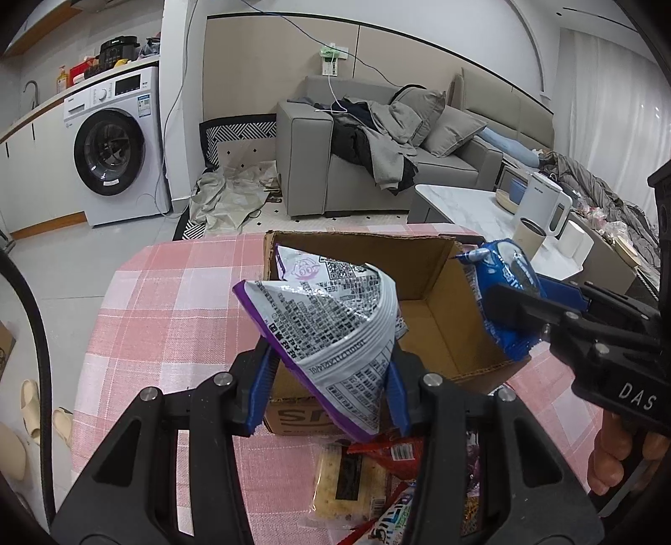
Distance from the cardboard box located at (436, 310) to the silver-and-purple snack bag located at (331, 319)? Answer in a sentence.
That's roughly 0.23 m.
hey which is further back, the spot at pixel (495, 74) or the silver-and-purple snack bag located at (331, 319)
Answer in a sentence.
I think the spot at pixel (495, 74).
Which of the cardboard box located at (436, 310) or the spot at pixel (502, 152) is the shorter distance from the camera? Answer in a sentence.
I'd say the cardboard box located at (436, 310).
